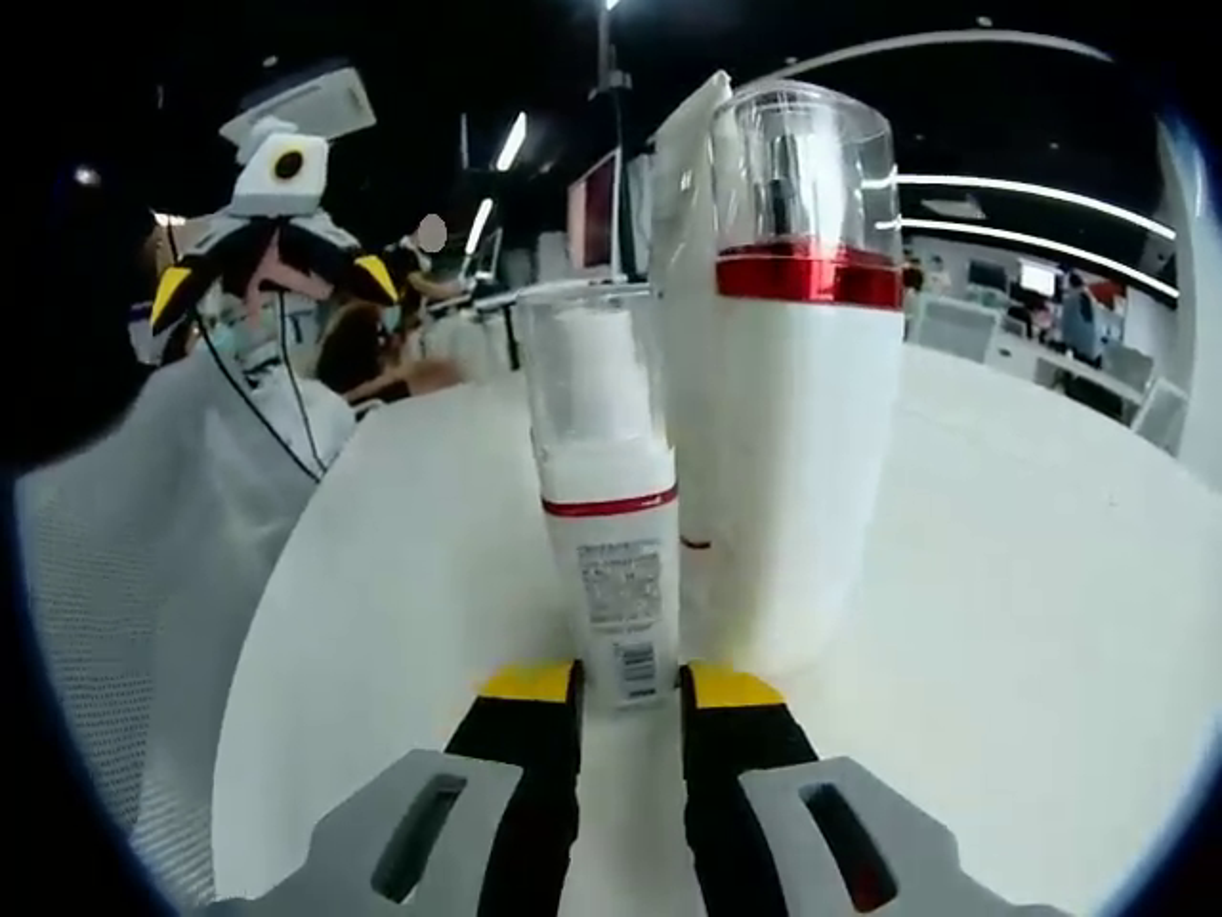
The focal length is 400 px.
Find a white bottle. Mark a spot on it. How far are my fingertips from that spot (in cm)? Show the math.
Where the fingertips would meet: pixel (668, 638), depth ≈ 12.8 cm
White bottle: pixel (604, 453), depth ≈ 6.9 cm
Ahead = object depth - fingertip depth = 6.9 - 12.8 = -5.9 cm
Right of the fingertips ≈ -1.6 cm
Down from the fingertips ≈ -5.9 cm
Distance = √(ahead² + right² + down²) = √((-5.9)² + (-1.6)² + (-5.9)²) = 8.5 cm
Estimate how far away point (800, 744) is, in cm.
6.3
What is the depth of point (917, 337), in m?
1.27
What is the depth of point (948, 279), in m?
3.58
